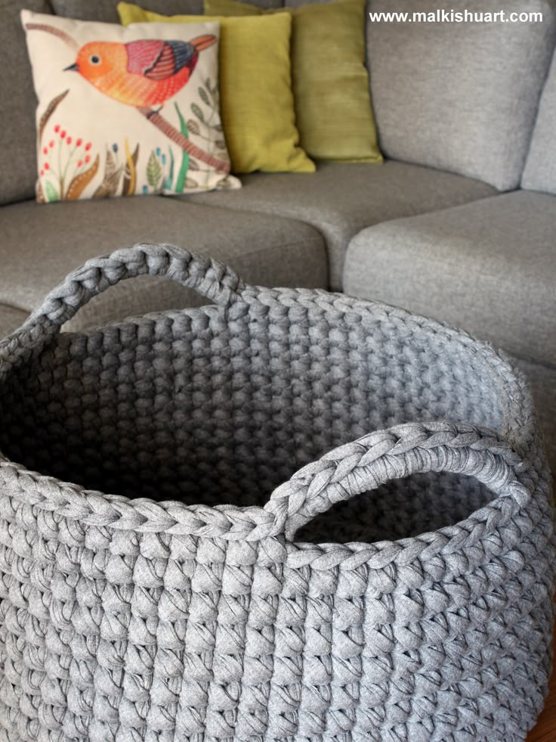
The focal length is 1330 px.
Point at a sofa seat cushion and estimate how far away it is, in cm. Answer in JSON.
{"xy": [348, 197], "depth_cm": 308.9}
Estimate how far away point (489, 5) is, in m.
3.26
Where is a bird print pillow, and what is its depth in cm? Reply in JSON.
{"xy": [125, 109], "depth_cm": 295.1}
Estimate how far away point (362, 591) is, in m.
1.65
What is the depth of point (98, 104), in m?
2.93
